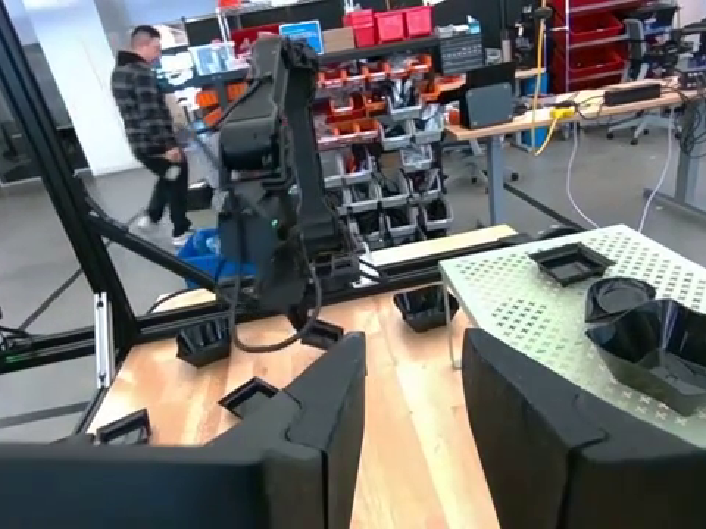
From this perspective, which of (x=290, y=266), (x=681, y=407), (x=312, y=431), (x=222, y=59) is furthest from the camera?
(x=222, y=59)

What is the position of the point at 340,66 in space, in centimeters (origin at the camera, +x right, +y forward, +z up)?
(-5.4, 213.8, 89.1)

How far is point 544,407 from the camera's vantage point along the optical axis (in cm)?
6.8

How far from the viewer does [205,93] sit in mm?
2515

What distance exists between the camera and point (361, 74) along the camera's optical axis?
7.027ft

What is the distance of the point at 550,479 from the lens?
0.064m

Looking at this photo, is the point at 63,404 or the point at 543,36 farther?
the point at 543,36

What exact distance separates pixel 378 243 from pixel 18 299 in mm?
2433

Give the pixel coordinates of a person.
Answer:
[159, 110]

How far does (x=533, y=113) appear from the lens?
2290mm

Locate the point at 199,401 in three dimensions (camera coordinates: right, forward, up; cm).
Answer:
(-20.6, 64.0, -18.5)

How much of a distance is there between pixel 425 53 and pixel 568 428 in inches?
91.69

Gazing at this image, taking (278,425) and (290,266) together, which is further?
(290,266)

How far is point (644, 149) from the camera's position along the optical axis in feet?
12.632

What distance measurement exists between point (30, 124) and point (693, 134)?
2997 mm

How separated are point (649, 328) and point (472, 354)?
333 mm

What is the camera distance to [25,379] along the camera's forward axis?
2.366 m

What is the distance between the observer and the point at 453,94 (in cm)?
235.8
